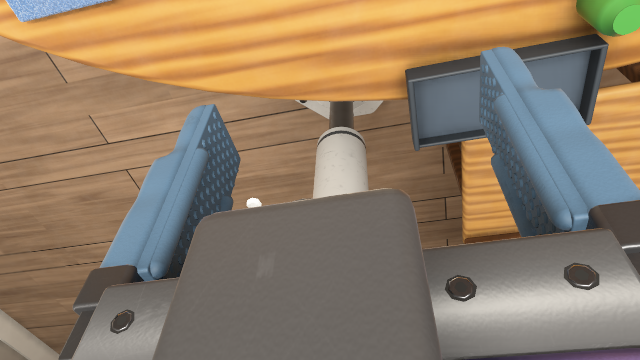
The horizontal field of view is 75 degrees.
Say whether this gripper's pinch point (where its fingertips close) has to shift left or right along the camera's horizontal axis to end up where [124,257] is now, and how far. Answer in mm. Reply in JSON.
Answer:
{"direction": "left", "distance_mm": 59}

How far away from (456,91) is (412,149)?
1.06 metres

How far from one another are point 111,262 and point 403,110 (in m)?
1.40

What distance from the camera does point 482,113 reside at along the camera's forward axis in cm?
14.8

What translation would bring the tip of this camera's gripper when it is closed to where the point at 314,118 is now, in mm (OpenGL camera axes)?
(-30, 192, -1320)

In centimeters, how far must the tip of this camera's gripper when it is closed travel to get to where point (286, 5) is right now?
34.3

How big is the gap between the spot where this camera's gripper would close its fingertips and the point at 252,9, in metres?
0.35

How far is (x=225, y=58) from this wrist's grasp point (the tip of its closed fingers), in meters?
0.38

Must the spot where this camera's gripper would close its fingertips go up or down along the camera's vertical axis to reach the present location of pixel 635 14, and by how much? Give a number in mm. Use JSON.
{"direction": "up", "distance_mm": 127}

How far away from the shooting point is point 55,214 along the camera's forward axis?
1864mm

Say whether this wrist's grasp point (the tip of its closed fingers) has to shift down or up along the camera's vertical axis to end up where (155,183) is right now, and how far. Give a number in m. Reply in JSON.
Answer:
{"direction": "down", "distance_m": 0.027}

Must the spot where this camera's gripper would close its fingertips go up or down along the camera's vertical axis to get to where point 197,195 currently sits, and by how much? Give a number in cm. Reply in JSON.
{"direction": "down", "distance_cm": 3.1}

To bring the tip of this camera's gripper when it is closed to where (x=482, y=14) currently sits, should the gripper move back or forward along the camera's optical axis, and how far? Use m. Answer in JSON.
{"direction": "forward", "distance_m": 0.295}

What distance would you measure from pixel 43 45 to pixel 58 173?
1.42m

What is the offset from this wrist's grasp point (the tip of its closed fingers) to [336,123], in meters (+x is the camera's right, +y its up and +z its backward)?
(0.030, 0.112, -0.861)

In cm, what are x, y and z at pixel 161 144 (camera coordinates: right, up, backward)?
(-60.2, 13.5, -158.0)

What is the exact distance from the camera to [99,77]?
55.32 inches

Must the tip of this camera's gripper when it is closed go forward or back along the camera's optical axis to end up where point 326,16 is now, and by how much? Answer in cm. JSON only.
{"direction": "forward", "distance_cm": 30.4}

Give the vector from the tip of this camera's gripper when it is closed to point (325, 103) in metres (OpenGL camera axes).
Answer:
(0.007, 0.215, -1.152)

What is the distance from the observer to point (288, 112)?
4.802 ft
